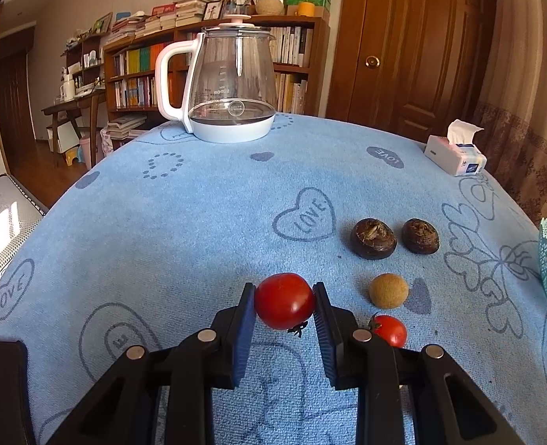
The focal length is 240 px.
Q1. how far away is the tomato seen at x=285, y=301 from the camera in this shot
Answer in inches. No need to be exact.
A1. 4 in

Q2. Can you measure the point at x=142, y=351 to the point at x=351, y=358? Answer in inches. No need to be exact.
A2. 3 in

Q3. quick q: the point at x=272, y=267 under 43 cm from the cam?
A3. yep

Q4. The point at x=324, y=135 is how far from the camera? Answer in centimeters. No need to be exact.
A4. 40 cm

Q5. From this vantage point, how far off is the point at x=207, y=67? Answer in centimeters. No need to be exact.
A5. 30 cm

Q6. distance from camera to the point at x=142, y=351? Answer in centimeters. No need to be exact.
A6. 7 cm

